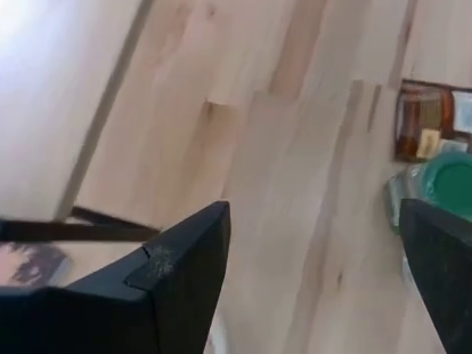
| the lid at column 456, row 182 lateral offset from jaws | Right: 9.4cm |
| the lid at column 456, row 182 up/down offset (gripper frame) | Down: 3.5cm |
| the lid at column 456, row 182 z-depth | 21.6cm |
